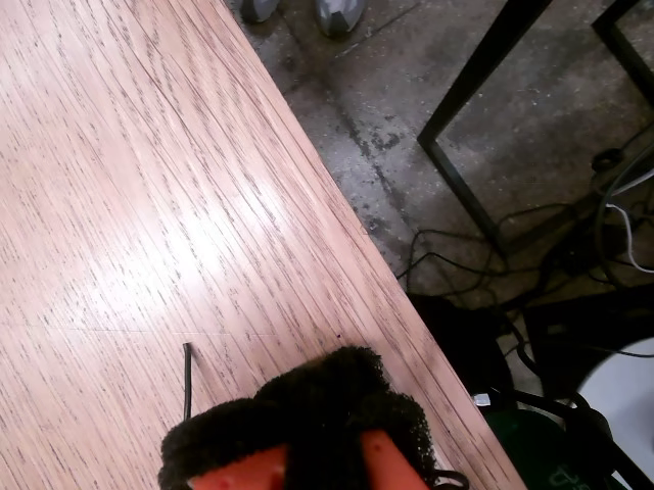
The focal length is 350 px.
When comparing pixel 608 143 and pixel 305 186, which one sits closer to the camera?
pixel 305 186

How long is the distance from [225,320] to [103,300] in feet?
0.118

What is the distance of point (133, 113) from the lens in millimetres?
101

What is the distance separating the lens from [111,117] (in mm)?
102

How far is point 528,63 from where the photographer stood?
42.4 centimetres

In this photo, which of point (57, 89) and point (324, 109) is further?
point (324, 109)

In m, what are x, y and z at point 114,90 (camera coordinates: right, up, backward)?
(-0.054, 0.045, -0.102)

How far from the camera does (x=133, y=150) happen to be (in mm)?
101

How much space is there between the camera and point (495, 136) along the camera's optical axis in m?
0.433

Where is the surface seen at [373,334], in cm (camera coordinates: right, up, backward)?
(2.1, -2.5, -9.8)

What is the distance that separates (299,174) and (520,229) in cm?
43.9

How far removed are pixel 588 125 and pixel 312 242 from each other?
497 millimetres

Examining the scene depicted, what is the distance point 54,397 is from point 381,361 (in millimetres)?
95

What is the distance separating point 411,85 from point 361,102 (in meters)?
0.065

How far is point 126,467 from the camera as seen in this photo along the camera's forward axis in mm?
99

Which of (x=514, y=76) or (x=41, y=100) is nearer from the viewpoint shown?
(x=41, y=100)

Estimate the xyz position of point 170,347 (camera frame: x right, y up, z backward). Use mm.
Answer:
(-37, -30, -99)

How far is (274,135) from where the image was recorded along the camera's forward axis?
10.0 cm

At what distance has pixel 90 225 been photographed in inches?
4.00

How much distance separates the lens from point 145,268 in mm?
100

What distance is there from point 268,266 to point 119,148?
0.056 metres
